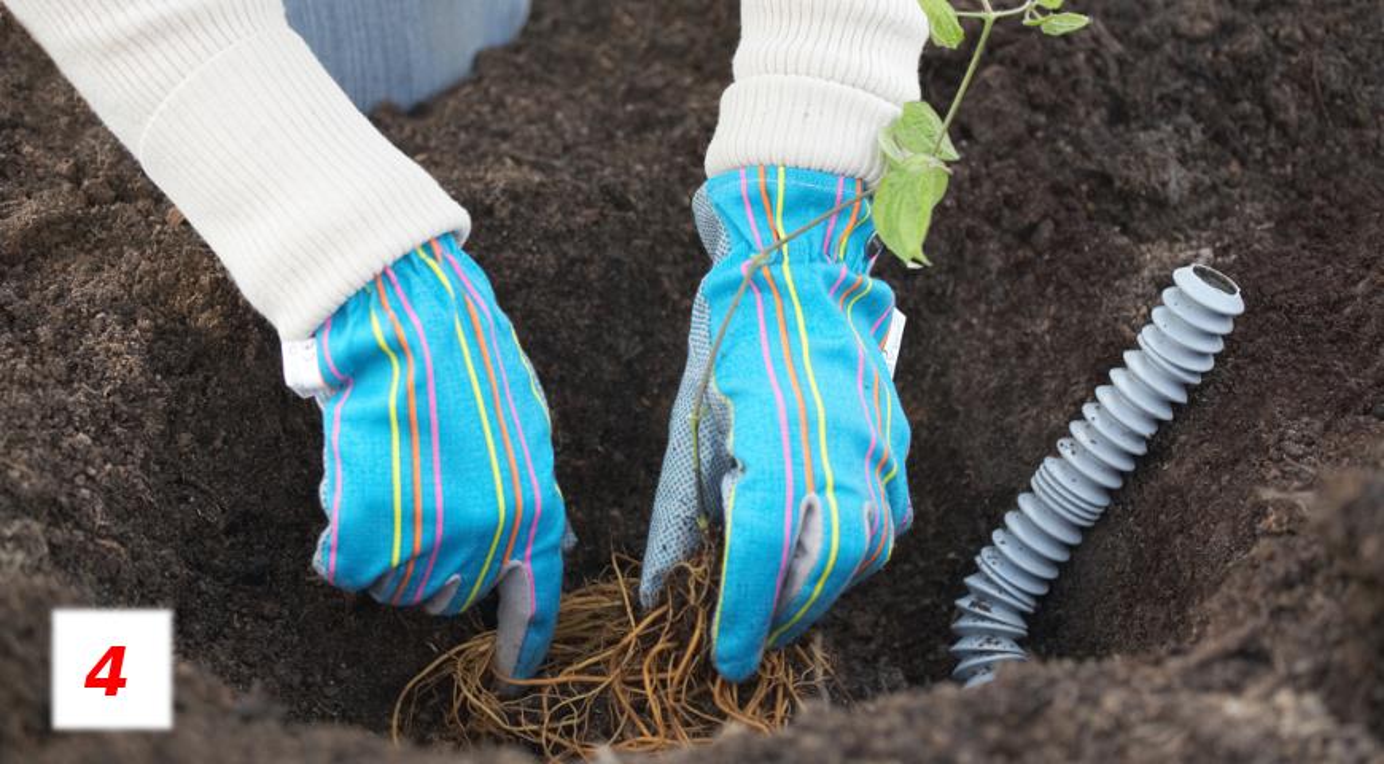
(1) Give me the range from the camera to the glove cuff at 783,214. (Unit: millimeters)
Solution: 832
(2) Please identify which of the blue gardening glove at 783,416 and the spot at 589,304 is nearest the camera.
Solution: blue gardening glove at 783,416
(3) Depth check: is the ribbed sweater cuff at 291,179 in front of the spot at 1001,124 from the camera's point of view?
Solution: Yes
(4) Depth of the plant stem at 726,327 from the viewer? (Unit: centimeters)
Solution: 79.5
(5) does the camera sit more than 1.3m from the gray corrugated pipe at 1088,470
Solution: No
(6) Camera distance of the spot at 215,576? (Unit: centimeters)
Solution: 81.0
